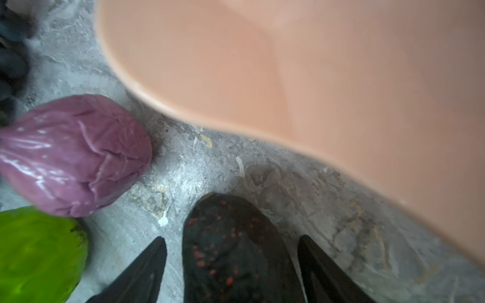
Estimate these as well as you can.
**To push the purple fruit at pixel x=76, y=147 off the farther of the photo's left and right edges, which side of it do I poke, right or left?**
left

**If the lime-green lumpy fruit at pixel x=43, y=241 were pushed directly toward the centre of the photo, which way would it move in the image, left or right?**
right

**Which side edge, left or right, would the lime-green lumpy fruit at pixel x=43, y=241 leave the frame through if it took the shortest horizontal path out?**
left

